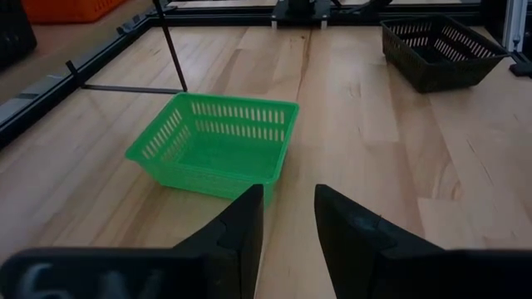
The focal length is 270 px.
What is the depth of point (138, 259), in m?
0.033
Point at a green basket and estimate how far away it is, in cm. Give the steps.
Position in the image: (209, 148)
Edges: (199, 191), (219, 95)
Span in the image = √((219 - 199)² + (191 - 95)²) = 98 px
Real span ≈ 11.4 cm
Distance = focal length × real span / span in the image = 270 × 11.4 / 98 = 31.4 cm
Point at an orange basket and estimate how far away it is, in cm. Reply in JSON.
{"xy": [86, 12], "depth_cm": 25.4}
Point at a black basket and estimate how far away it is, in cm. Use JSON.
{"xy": [444, 49], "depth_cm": 46.1}
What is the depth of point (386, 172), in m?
0.298
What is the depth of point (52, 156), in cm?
35.8
